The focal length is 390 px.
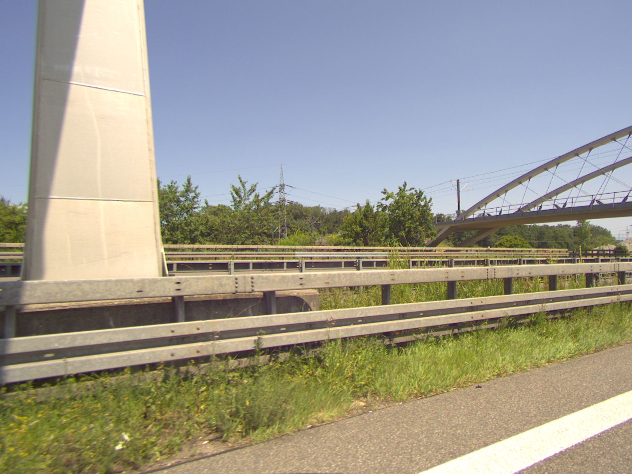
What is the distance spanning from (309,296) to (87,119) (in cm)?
312

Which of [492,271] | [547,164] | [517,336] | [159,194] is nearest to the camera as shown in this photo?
[517,336]

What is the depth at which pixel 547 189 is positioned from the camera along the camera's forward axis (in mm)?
58758

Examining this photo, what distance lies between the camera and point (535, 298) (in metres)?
6.29

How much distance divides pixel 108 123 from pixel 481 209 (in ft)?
197

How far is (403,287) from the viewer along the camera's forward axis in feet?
23.4

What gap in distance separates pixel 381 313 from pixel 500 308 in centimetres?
222

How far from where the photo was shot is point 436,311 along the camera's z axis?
522cm

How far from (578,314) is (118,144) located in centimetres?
754

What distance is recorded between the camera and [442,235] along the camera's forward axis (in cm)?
6965

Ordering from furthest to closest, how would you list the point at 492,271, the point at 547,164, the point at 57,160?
the point at 547,164 > the point at 492,271 > the point at 57,160

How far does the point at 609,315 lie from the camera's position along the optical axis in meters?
6.79

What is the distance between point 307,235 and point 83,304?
25.6m

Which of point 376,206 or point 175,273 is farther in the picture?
point 376,206

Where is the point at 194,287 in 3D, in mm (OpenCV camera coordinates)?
(-1160, 463, 3713)

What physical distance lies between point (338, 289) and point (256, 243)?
1896 centimetres

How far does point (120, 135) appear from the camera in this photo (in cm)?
414

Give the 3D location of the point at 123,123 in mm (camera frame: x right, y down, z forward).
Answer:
(-2048, -1162, 4124)

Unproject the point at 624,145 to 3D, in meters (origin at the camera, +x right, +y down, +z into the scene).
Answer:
(31.47, -8.96, 40.16)

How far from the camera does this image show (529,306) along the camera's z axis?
6177 mm

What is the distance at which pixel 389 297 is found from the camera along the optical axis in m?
5.47

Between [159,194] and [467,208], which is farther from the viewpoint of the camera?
[467,208]

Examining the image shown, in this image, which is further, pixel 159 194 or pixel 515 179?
pixel 515 179
